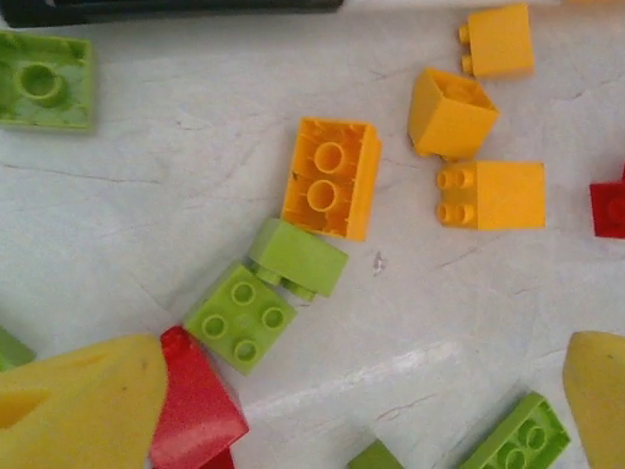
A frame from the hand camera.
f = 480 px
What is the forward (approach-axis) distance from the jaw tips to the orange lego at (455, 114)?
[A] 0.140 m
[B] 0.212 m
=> A
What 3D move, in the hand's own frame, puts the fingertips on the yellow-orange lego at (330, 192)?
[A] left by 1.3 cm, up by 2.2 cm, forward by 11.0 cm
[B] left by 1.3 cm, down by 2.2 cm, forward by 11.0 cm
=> B
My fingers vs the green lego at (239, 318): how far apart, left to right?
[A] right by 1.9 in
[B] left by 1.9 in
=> B
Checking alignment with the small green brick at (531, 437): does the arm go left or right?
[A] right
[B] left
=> A
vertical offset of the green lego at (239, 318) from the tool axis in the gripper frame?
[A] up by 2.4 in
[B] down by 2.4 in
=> B
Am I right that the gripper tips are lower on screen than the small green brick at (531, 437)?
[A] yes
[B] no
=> B
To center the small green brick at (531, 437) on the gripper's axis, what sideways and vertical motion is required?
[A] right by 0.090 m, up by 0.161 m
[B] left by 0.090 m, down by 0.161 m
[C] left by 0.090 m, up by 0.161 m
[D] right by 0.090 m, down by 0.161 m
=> D
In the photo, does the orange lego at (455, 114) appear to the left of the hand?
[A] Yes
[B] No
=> B
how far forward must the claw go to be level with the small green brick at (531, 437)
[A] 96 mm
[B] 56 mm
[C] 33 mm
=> A
